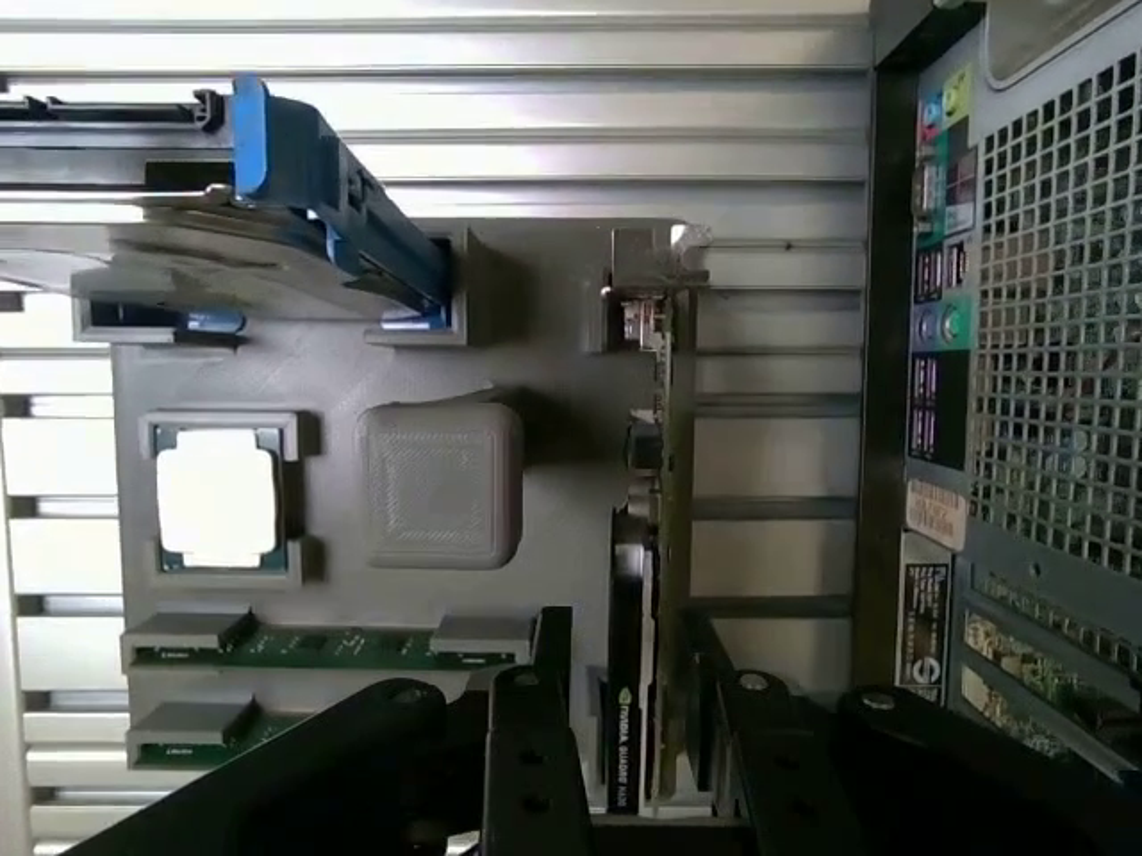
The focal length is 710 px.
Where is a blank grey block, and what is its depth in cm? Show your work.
Pixel: (441, 464)
Edges: (439, 403), (439, 567)
Span in the image = 567 - 403 = 164 px
Physical span ≈ 2.9 cm
Depth = focal length · physical span / span in the image = 710 · 2.9 / 164 = 12.6 cm
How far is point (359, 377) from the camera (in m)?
0.261
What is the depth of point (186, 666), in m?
0.241
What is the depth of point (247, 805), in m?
0.076
